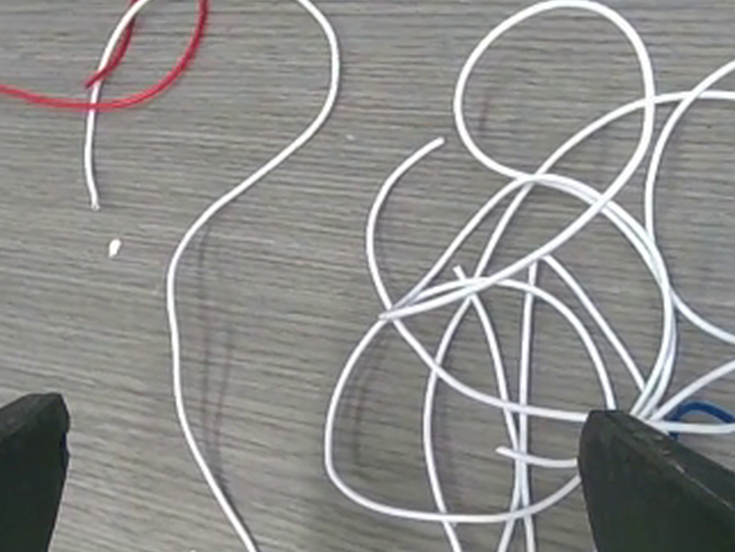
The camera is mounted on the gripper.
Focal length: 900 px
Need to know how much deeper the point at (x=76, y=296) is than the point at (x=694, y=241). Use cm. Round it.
5 cm.
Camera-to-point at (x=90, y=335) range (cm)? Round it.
It's about 27 cm away.
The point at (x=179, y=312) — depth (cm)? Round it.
It's 27 cm away.
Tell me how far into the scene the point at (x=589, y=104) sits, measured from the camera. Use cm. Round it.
It's 24 cm away.
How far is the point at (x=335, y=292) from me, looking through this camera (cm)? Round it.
Around 25 cm.
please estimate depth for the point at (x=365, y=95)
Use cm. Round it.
Looks like 26 cm.
